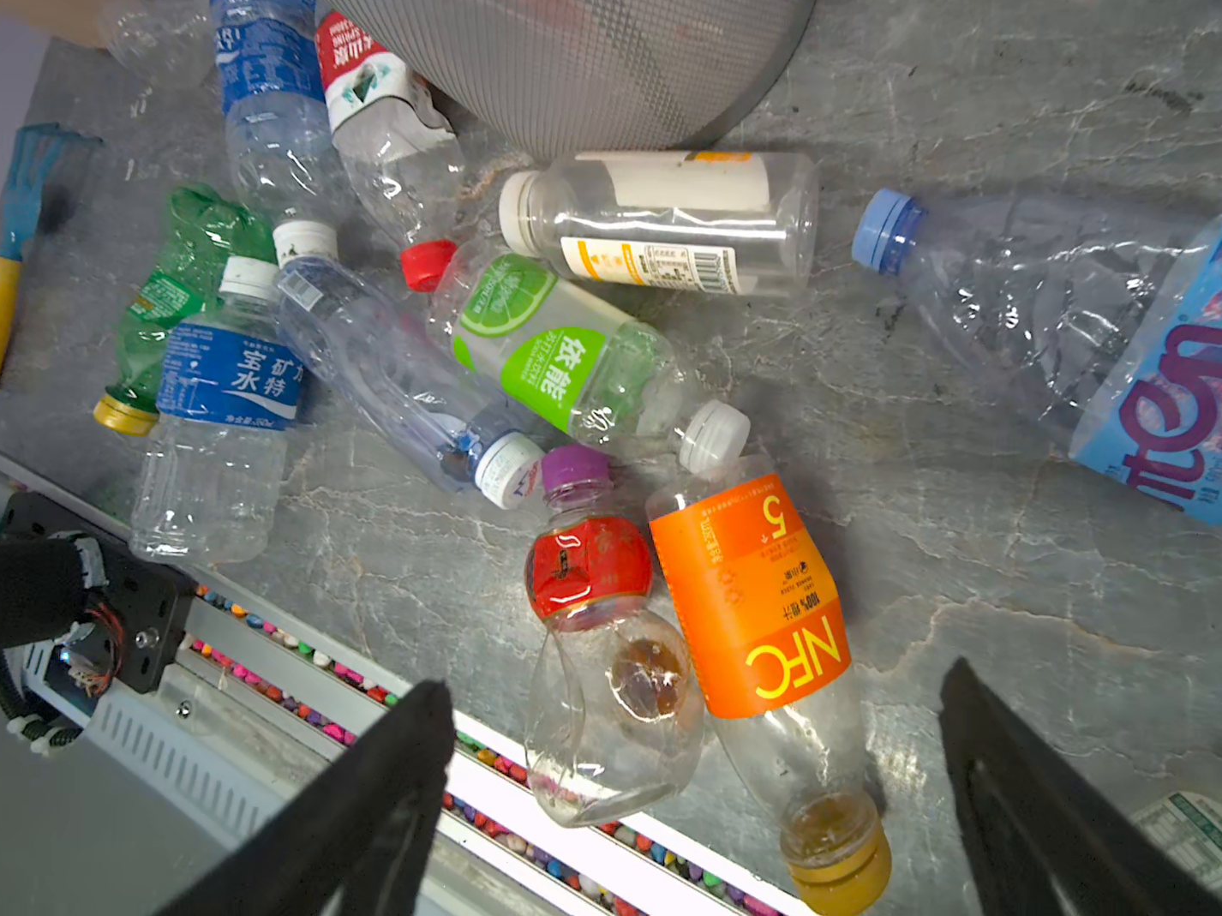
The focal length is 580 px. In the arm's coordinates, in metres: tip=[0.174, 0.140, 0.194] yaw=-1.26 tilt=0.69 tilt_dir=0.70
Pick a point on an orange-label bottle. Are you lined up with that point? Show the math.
Orange-label bottle: at (754, 592)
Going straight down, the gripper lands at: (795, 583)
Gap right in the image ≈ -0.015 m
Gap up in the image ≈ -0.003 m
Image right, in the arm's axes = (cos(yaw), sin(yaw)) = (cos(-1.26), sin(-1.26)) = (0.306, -0.952)
Image up, in the arm's axes = (-sin(yaw), cos(yaw)) = (0.952, 0.306)
Move = gap right * image right + gap up * image up = -0.015 * (0.306, -0.952) + (-0.003) * (0.952, 0.306) = (-0.007, 0.013) m
Goal = tip + move = (0.174, 0.140) + (-0.007, 0.013) = (0.167, 0.153) m
Length of the move = sqrt((-0.007)^2 + 0.013^2) = 0.015 m
Lined up (within 0.02 m)? 0.015 < 0.02, so yes
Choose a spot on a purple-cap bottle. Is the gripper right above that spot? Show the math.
Purple-cap bottle: at (587, 566)
Going straight down, the gripper lands at: (795, 583)
Gap right in the image ≈ -0.086 m
Gap up in the image ≈ 0.003 m
Image right, in the arm's axes = (cos(yaw), sin(yaw)) = (cos(-1.26), sin(-1.26)) = (0.306, -0.952)
Image up, in the arm's axes = (-sin(yaw), cos(yaw)) = (0.952, 0.306)
Move = gap right * image right + gap up * image up = -0.086 * (0.306, -0.952) + 0.003 * (0.952, 0.306) = (-0.023, 0.083) m
Goal = tip + move = (0.174, 0.140) + (-0.023, 0.083) = (0.151, 0.223) m
Length of the move = sqrt((-0.023)^2 + 0.083^2) = 0.086 m
Lined up (within 0.02 m)? 0.086 >= 0.02, so no
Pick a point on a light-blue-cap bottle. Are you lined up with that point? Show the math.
Light-blue-cap bottle: at (1155, 352)
Going straight down, the gripper lands at: (795, 583)
Gap right in the image ≈ 0.124 m
Gap up in the image ≈ 0.076 m
Image right, in the arm's axes = (cos(yaw), sin(yaw)) = (cos(-1.26), sin(-1.26)) = (0.306, -0.952)
Image up, in the arm's axes = (-sin(yaw), cos(yaw)) = (0.952, 0.306)
Move = gap right * image right + gap up * image up = 0.124 * (0.306, -0.952) + 0.076 * (0.952, 0.306) = (0.110, -0.095) m
Goal = tip + move = (0.174, 0.140) + (0.110, -0.095) = (0.284, 0.045) m
Length of the move = sqrt(0.110^2 + (-0.095)^2) = 0.145 m
Lined up (within 0.02 m)? 0.145 >= 0.02, so no
